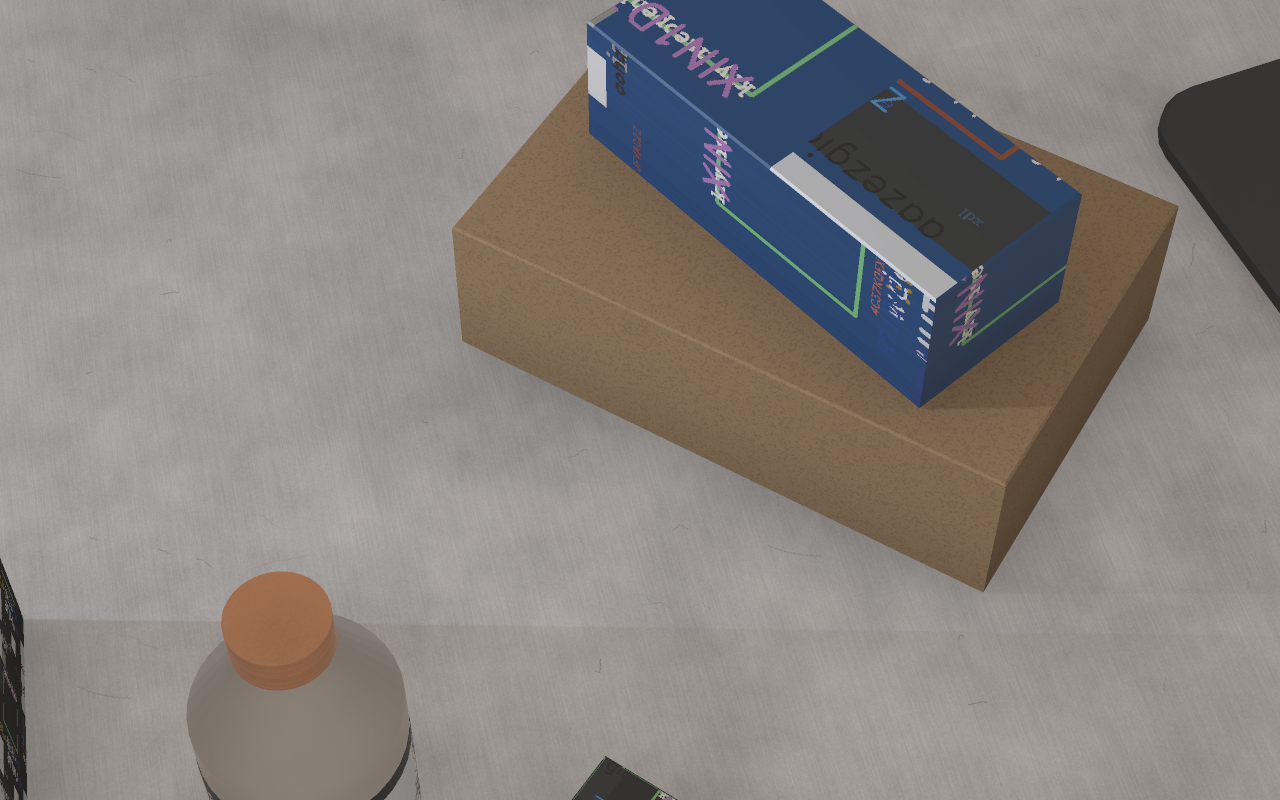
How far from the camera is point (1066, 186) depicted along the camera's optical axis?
31.07 inches

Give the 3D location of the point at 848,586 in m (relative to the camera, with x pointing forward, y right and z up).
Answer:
(0.842, 0.072, -0.065)

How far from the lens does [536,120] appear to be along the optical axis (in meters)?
0.97

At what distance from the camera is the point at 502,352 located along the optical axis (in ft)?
2.94

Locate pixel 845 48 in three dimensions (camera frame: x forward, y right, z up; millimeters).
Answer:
(827, 70, 120)

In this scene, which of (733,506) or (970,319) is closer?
(970,319)

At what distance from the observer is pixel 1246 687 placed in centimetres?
81.8

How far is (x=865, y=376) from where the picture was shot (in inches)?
32.06

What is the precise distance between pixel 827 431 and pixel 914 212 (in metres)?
0.08

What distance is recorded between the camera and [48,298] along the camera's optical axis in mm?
919

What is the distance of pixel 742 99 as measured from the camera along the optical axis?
81.3 centimetres

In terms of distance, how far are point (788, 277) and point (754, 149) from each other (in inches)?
1.97

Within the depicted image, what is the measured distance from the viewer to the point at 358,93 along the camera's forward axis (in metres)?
0.98

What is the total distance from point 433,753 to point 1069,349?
253mm

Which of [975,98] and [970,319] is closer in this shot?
[970,319]

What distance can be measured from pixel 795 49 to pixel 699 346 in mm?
106

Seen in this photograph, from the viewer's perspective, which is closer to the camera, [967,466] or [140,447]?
[967,466]
